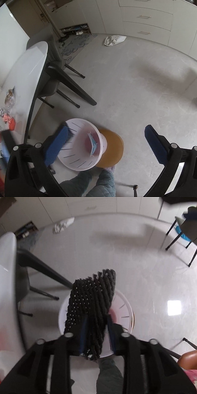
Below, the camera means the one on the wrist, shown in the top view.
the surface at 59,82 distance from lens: 749 millimetres
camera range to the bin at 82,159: 436 millimetres
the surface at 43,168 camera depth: 45 millimetres
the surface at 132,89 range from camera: 937 millimetres
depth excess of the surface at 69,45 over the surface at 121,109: 930 millimetres
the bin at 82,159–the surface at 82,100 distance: 716 millimetres
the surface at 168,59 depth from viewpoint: 950 millimetres
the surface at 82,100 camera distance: 1071 millimetres
